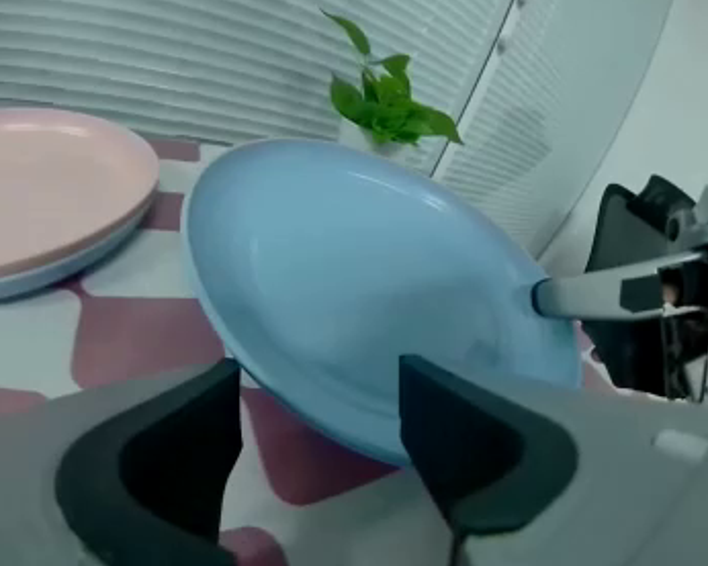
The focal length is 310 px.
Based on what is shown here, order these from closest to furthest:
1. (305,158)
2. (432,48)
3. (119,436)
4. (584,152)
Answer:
(119,436), (305,158), (432,48), (584,152)

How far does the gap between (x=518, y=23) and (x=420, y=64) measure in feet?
0.898

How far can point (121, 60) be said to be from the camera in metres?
0.264

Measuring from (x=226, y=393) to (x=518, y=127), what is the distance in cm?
90.6

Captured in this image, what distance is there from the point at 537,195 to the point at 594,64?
1.625 ft

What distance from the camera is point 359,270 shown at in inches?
6.86

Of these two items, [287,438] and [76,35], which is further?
[76,35]

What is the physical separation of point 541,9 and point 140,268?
0.879m

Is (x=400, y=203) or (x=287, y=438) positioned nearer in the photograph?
(x=287, y=438)

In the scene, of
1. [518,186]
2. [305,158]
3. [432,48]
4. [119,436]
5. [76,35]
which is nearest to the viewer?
[119,436]

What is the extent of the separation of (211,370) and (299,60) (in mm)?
467

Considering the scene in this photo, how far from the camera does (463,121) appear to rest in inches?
23.28

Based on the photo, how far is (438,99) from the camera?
1.799ft

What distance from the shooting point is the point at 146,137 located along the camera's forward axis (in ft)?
1.083

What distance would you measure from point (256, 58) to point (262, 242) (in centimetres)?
37.4

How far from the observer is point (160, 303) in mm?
182

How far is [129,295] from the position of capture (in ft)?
0.568

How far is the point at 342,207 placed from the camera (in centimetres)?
19.0

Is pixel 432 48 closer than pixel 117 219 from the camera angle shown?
No

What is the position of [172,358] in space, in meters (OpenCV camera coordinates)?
(-0.101, 0.047, 0.161)

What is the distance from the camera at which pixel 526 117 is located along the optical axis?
702mm

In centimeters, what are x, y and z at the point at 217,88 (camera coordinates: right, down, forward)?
(-19.6, -27.4, 35.7)

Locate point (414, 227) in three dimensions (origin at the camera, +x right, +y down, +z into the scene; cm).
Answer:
(4.3, -3.8, 21.3)
